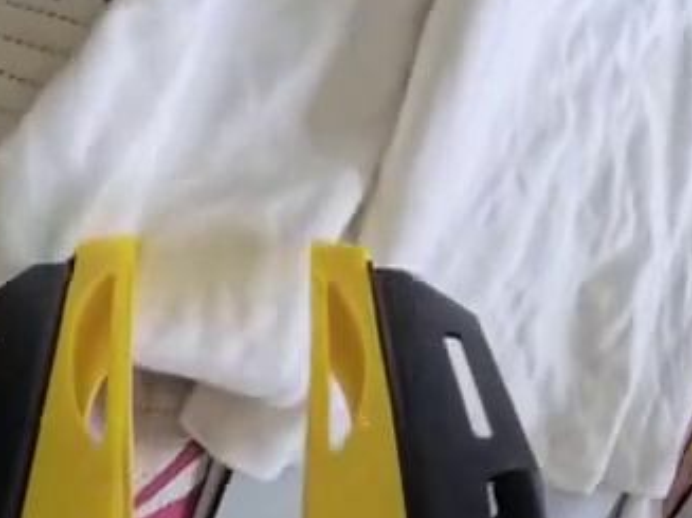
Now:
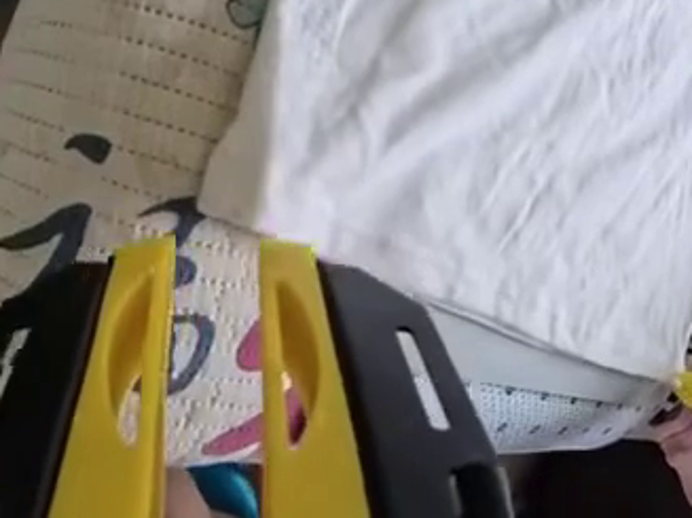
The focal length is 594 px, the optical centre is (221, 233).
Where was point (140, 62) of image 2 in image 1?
out of view
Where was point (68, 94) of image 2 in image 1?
out of view
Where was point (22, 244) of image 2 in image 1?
out of view
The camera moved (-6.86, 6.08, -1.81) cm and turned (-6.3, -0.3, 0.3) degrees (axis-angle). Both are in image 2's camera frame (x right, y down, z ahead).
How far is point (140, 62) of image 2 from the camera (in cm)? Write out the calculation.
Same point in image 1: out of view, so can't triangulate
Depth ≈ 22.9 cm
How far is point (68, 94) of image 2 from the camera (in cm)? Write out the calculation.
Same point in image 1: out of view, so can't triangulate
Depth ≈ 23.7 cm
